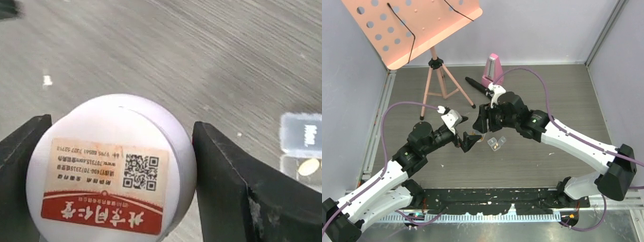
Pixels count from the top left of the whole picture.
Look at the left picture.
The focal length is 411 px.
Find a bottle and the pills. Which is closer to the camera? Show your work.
Bottle: at (113, 187), depth ≈ 10.1 cm
Pills: at (315, 166), depth ≈ 30.0 cm
Compare the depths: 10.1 < 30.0
Closer: bottle
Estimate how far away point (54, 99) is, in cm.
41.2
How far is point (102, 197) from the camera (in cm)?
10.1
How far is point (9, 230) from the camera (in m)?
0.10
